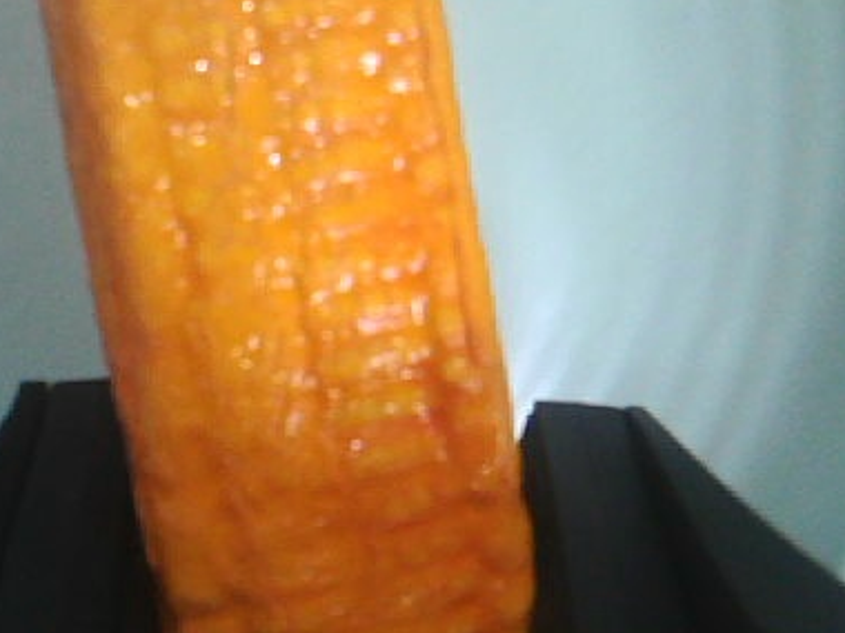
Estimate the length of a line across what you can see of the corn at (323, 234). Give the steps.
Real span: about 3.2 cm
Endpoints: (93, 277), (474, 207)
Span in the image = sqrt((474 - 93)^2 + (277 - 207)^2) = 387 px
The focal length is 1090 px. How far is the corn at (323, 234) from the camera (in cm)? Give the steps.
Distance from the camera = focal length * real span / span in the image = 1090 * 3.2 / 387 = 9.0 cm
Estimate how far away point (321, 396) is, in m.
0.086
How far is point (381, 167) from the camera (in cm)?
8.8
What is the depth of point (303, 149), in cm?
8.5
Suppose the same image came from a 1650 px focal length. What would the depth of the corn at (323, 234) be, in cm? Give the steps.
Distance from the camera = focal length * real span / span in the image = 1650 * 3.2 / 387 = 13.6 cm
